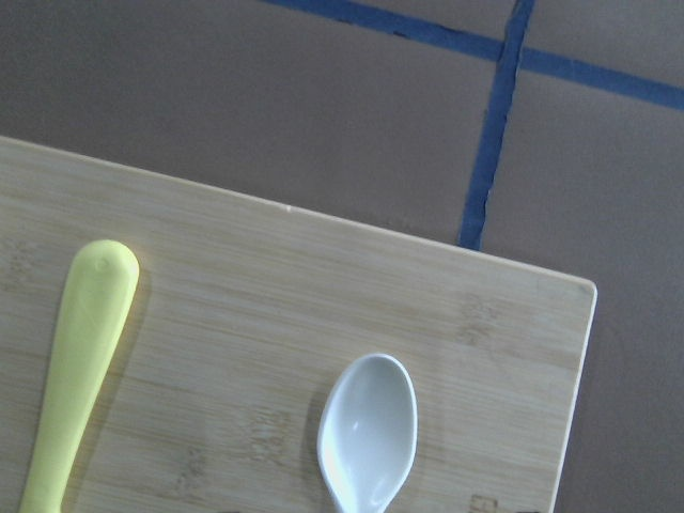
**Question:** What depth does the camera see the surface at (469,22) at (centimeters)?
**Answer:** Around 20.7 cm.

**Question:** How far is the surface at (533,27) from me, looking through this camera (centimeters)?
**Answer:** Somewhere near 20.8 cm.

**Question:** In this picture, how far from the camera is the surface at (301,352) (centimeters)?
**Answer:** About 17.7 cm from the camera.

